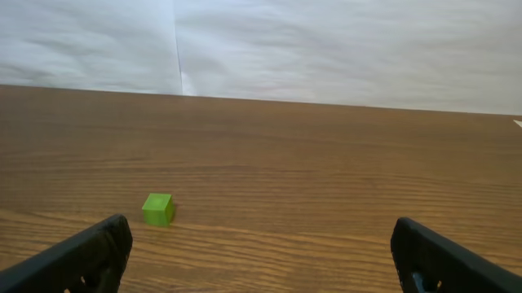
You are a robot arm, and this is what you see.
I need the approach-axis distance from the fingertips to the green cube at pixel (159, 208).
(1) 0.159 metres (2) 0.082 metres (3) 0.043 metres (4) 0.306 metres
-> 1
How far do the fingertips need to slide left or right to match up with the green cube at pixel (159, 208)?
(1) 0.117 metres left (2) 0.117 metres right
-> 1
